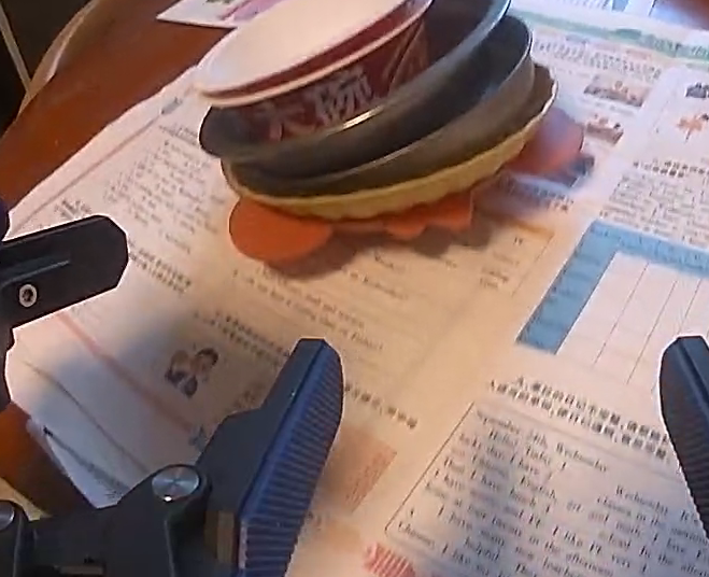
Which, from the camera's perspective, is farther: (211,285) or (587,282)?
(211,285)

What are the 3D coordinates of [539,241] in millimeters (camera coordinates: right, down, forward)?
(78, -19, 270)

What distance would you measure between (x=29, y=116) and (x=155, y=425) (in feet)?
1.015

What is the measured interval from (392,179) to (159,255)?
0.444 ft

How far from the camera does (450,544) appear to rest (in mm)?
195

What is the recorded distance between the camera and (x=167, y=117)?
39.1 centimetres

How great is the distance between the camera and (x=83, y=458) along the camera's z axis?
0.242m

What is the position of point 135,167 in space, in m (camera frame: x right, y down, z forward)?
(-0.128, -0.064, 0.362)

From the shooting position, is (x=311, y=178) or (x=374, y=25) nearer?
(x=374, y=25)

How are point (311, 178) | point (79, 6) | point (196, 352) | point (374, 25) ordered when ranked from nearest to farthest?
point (374, 25)
point (311, 178)
point (196, 352)
point (79, 6)

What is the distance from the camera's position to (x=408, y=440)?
0.224 meters

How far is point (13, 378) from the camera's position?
0.274 meters

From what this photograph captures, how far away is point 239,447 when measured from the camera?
0.318ft

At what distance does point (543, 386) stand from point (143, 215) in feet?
0.719

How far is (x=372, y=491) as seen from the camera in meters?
0.214

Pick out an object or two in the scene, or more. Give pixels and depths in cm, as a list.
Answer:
- dark metal bowl (483, 61): 23.1 cm
- orange mat (287, 237): 26.5 cm
- yellow woven plate (407, 193): 23.5 cm

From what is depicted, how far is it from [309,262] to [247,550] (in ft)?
0.699

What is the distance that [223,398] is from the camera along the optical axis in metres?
0.250
